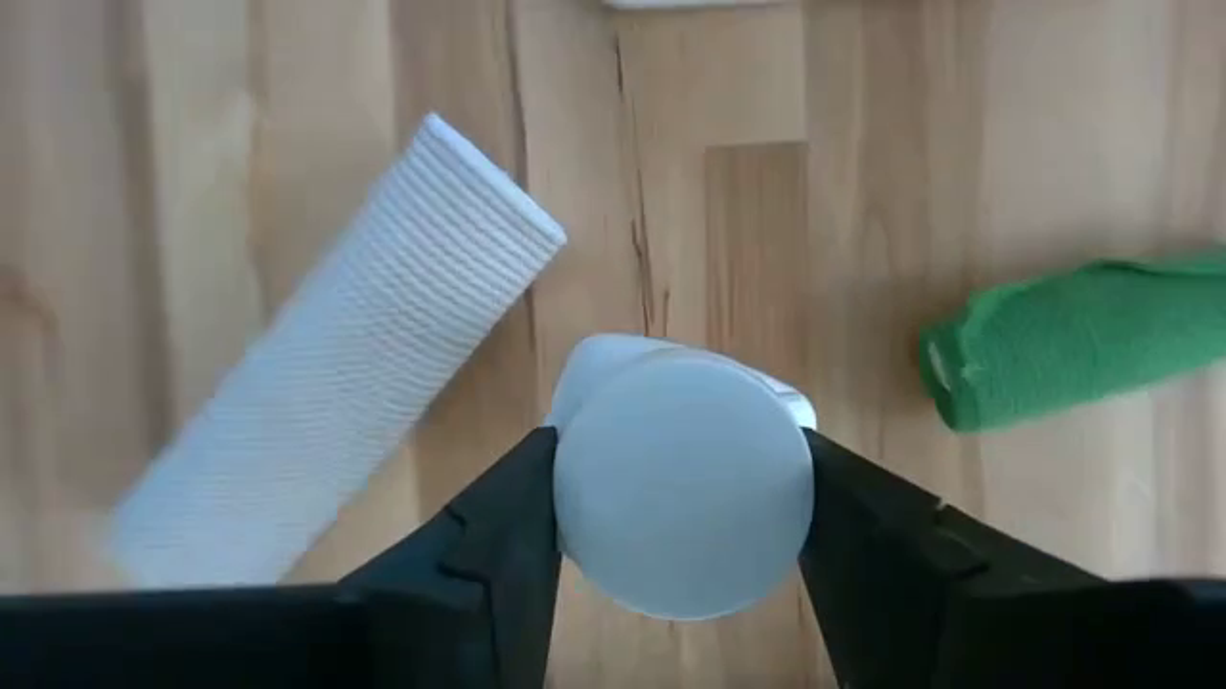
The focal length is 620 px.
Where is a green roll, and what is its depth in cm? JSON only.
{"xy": [1066, 337], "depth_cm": 15.9}
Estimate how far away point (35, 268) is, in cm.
21.5
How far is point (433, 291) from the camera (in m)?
0.17
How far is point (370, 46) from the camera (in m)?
0.20
